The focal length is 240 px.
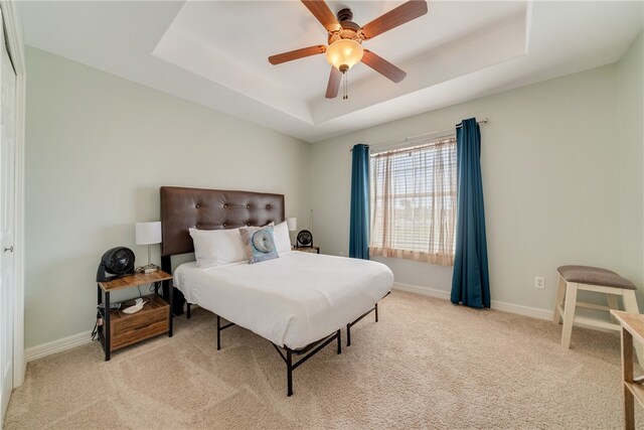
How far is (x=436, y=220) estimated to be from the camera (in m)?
3.18

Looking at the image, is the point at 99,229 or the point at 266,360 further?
the point at 99,229

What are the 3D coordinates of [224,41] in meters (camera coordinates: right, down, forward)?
(-0.92, -1.64, 2.27)

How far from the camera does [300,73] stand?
2762 millimetres

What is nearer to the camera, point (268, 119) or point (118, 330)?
point (118, 330)

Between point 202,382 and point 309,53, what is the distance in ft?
8.31

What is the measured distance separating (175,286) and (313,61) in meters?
2.83

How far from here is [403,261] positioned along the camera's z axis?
138 inches

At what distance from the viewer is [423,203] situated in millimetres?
3285

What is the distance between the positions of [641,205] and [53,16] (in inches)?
183

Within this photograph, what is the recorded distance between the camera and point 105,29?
180 cm

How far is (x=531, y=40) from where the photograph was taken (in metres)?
1.91

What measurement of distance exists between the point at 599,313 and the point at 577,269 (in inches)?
24.2

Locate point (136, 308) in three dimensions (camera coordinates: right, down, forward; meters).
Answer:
(-1.62, 0.82, 2.09)

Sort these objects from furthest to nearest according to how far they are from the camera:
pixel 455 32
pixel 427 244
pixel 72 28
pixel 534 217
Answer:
pixel 427 244 → pixel 534 217 → pixel 455 32 → pixel 72 28

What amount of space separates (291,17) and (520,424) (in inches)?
124

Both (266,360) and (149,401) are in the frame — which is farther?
(266,360)

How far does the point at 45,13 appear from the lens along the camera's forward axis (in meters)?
1.65

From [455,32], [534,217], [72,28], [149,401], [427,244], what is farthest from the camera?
[427,244]

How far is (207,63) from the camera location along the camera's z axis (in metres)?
2.37

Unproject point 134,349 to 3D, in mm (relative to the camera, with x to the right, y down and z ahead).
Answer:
(-1585, 1139, 2018)

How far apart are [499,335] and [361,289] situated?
1.47 m

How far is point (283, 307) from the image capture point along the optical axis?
147cm
